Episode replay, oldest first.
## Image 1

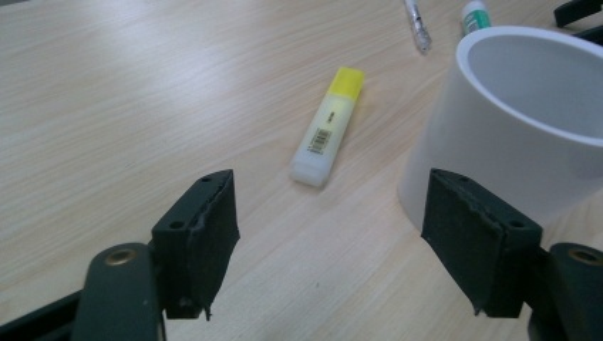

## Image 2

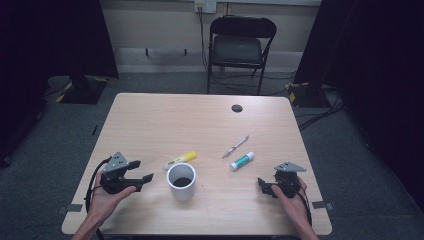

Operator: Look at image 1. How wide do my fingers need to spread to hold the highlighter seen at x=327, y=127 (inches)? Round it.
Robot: Looks like 1 in.
